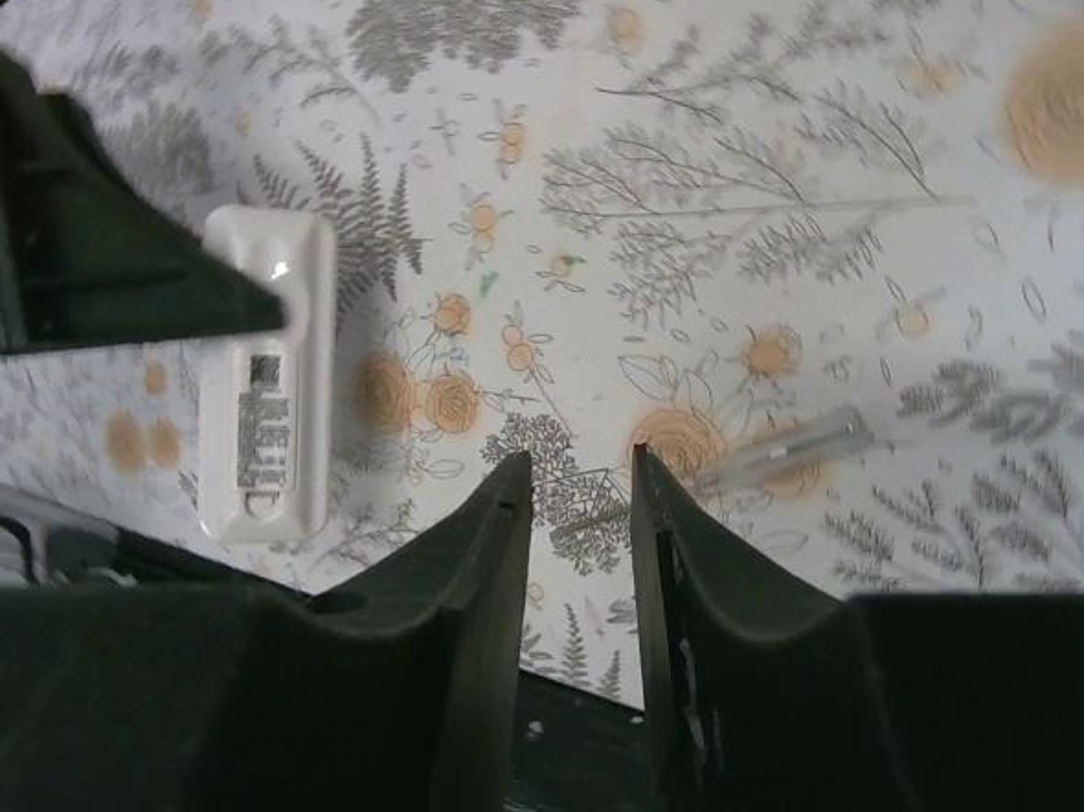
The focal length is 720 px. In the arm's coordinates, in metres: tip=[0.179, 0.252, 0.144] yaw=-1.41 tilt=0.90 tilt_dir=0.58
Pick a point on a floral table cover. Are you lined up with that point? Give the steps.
Floral table cover: at (684, 191)
Where the gripper would land, going straight down: (749, 407)
Gap right in the picture ≈ -0.024 m
Gap up in the picture ≈ 0.078 m
Picture right, in the arm's axes = (cos(yaw), sin(yaw)) = (cos(-1.41), sin(-1.41)) = (0.160, -0.987)
Picture up, in the arm's axes = (-sin(yaw), cos(yaw)) = (0.987, 0.160)
Move = gap right * picture right + gap up * picture up = -0.024 * (0.160, -0.987) + 0.078 * (0.987, 0.160) = (0.073, 0.036) m
Goal = tip + move = (0.179, 0.252) + (0.073, 0.036) = (0.252, 0.288) m
Length of the move = sqrt(0.073^2 + 0.036^2) = 0.081 m
Lined up (within 0.02 m)? 0.081 >= 0.02, so no
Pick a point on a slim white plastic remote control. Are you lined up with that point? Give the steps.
Slim white plastic remote control: at (263, 381)
Where the gripper would land, going straight down: (749, 407)
Gap right in the picture ≈ -0.169 m
Gap up in the picture ≈ 0.009 m
Picture right, in the arm's axes = (cos(yaw), sin(yaw)) = (cos(-1.41), sin(-1.41)) = (0.160, -0.987)
Picture up, in the arm's axes = (-sin(yaw), cos(yaw)) = (0.987, 0.160)
Move = gap right * picture right + gap up * picture up = -0.169 * (0.160, -0.987) + 0.009 * (0.987, 0.160) = (-0.018, 0.168) m
Goal = tip + move = (0.179, 0.252) + (-0.018, 0.168) = (0.161, 0.420) m
Length of the move = sqrt((-0.018)^2 + 0.168^2) = 0.169 m
Lined up (within 0.02 m)? 0.169 >= 0.02, so no
